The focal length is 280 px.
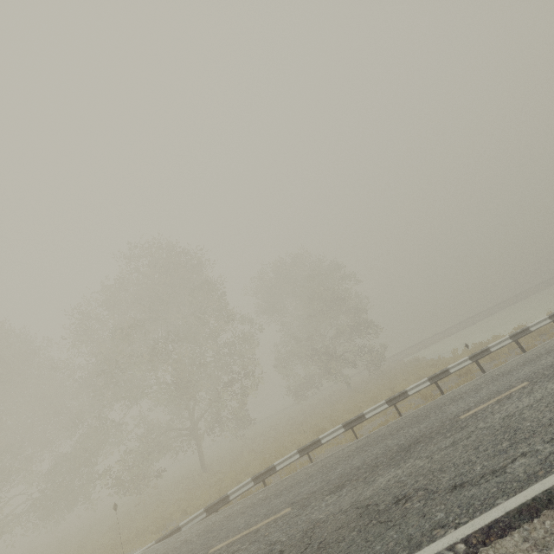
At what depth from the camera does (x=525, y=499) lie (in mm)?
3996

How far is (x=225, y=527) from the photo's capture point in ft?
26.3

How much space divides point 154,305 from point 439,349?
31333mm

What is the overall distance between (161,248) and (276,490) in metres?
18.8

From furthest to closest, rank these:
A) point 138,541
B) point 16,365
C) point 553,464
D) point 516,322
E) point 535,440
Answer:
1. point 516,322
2. point 16,365
3. point 138,541
4. point 535,440
5. point 553,464

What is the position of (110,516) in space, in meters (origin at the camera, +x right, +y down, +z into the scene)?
(-12.34, 17.73, 20.52)

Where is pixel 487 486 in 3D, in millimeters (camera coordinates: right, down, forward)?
(3475, 3460, 4566)

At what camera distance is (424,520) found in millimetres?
4492

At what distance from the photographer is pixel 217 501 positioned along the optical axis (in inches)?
409

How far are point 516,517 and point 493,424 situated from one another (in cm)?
303

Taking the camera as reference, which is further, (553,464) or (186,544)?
(186,544)

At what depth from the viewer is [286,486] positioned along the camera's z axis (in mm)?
9023

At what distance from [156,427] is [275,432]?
10066 millimetres

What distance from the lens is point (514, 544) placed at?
139 inches

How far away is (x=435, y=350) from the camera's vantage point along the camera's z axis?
110ft

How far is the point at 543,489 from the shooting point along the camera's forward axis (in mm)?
4027

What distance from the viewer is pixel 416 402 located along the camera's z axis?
501 inches

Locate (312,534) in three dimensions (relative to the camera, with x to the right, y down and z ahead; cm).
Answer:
(72, 514, 553)

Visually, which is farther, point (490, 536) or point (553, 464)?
point (553, 464)

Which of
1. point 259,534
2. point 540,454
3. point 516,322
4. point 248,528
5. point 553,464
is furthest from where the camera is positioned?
point 516,322

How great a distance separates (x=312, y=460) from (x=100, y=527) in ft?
61.6

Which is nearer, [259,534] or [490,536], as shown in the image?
[490,536]

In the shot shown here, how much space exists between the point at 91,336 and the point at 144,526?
1403 centimetres
